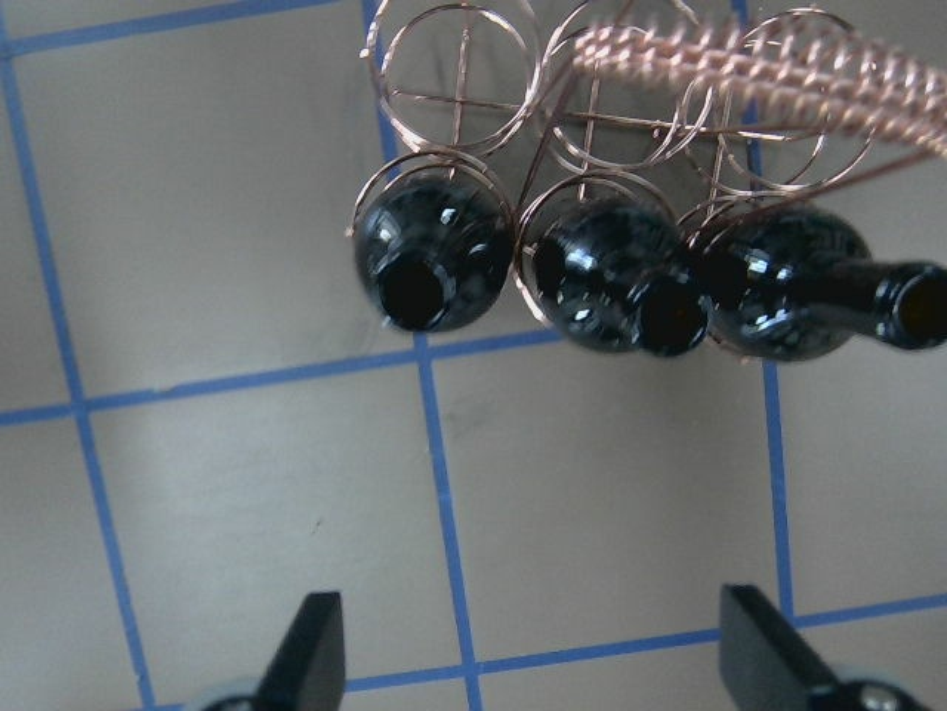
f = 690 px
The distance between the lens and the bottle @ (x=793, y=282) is 0.290 metres.
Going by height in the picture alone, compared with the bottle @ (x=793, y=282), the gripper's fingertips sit lower.
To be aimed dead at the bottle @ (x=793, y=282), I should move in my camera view up.
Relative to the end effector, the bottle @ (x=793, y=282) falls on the right.
